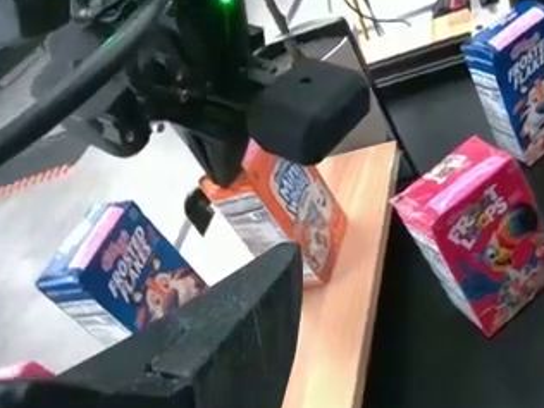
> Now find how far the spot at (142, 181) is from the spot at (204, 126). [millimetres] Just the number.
2683
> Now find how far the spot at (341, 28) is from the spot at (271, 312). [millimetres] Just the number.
502
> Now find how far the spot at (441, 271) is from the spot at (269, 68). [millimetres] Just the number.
172
